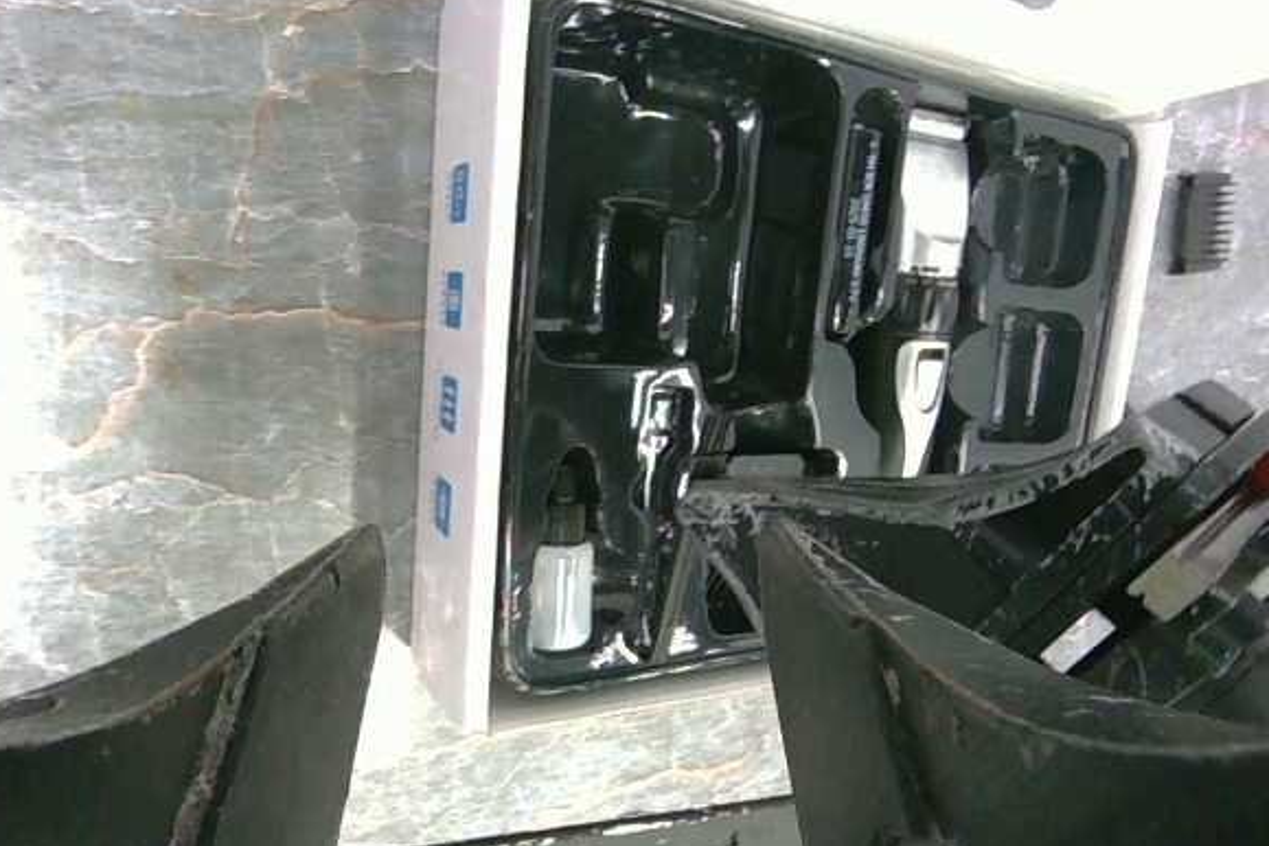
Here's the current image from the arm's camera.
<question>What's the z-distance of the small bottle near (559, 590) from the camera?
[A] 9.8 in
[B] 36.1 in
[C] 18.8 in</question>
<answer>A</answer>
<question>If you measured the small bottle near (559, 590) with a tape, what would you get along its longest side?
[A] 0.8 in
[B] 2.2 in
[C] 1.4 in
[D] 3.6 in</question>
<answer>B</answer>
